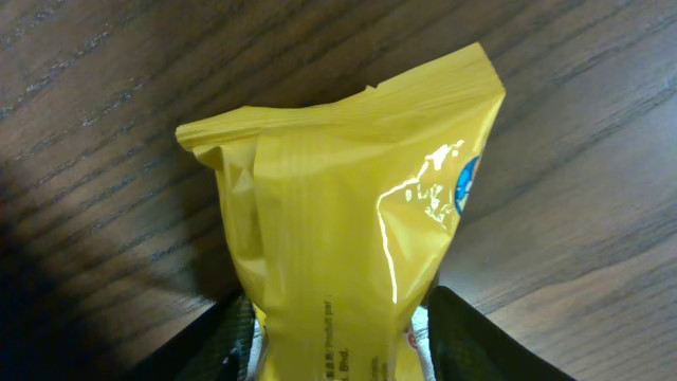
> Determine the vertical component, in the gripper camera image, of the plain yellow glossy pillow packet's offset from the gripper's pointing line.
46mm up.
